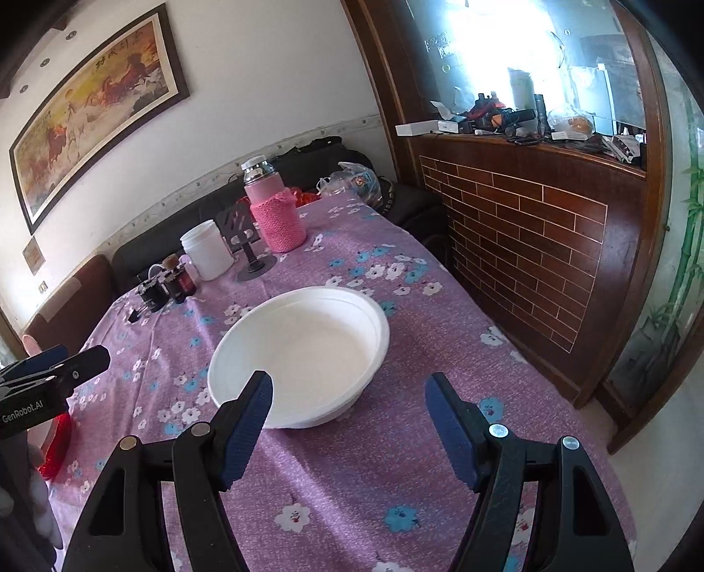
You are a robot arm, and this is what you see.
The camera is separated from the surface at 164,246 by 1.4m.
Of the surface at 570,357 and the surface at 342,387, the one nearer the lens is the surface at 342,387.
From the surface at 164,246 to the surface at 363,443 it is 1.7m.
